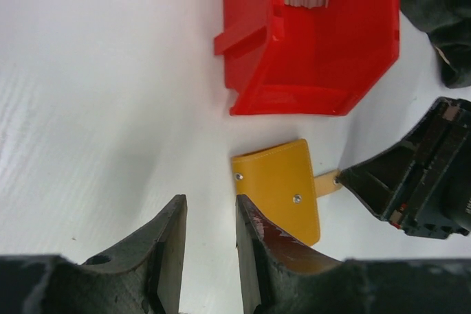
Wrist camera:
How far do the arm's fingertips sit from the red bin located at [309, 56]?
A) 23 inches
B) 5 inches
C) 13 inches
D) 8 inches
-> D
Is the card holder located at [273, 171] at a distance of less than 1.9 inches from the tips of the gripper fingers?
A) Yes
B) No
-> B
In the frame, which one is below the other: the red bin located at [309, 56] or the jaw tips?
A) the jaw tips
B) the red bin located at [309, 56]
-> A
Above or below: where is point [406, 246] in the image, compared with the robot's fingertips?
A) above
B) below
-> B
